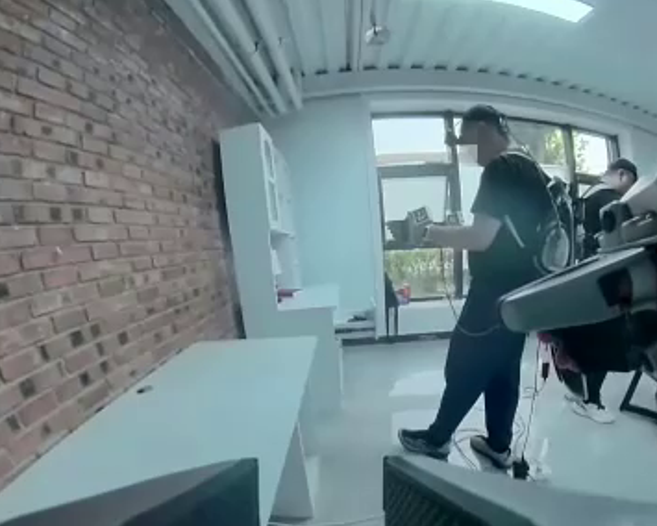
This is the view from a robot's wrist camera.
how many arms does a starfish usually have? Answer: usually five
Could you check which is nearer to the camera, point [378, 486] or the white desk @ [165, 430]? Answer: the white desk @ [165, 430]
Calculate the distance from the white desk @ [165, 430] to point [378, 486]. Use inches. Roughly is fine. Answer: 40 inches
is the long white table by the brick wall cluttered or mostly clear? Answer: it's mostly clear.
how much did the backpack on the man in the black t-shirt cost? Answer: i can't tell what it cost from a photo.
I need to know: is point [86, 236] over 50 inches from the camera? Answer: no
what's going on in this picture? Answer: a person in dark clothes and a cap stands in a bright room holding some equipment, with another person behind them, a brick wall and white furniture to the left, and big windows at the back.
